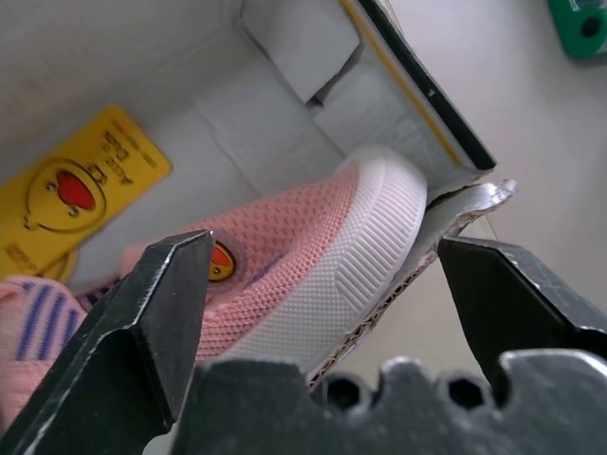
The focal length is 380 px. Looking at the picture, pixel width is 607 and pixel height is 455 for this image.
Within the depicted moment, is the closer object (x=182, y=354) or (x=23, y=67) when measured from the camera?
(x=182, y=354)

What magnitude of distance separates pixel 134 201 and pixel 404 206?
0.117 meters

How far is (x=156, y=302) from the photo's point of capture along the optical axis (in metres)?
0.064

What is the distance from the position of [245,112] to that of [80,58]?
7.3 cm

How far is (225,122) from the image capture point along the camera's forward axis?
0.183 metres

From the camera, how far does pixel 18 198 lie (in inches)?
6.12

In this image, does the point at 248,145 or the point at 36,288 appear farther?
the point at 248,145

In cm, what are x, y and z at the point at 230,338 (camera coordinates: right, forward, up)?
(-1.9, 10.6, -3.2)

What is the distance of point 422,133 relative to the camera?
135 mm

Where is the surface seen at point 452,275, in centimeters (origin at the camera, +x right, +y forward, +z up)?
(3.8, 9.3, -1.2)

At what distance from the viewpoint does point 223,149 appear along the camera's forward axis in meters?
0.179

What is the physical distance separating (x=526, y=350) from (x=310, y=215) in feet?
0.262

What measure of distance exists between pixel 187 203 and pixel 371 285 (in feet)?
0.330

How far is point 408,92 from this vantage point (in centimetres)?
13.1

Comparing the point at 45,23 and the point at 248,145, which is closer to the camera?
the point at 45,23

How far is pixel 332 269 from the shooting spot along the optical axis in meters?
0.104

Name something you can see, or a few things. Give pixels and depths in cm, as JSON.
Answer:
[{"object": "yellow card", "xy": [81, 185], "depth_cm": 16.2}]

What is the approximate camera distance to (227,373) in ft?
0.172
